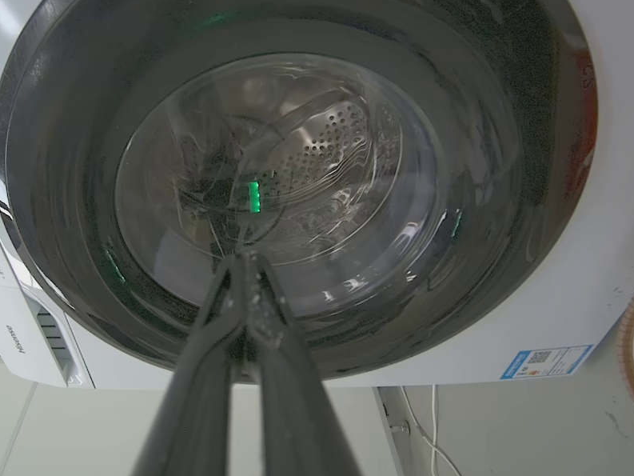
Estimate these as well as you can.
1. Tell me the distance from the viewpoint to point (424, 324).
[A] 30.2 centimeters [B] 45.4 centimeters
[B]
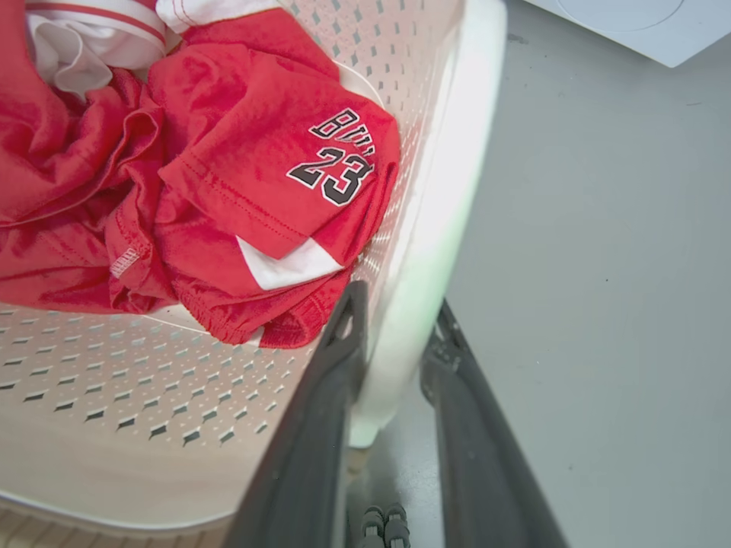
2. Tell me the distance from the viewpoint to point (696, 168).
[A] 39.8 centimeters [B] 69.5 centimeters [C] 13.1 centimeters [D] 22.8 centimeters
[A]
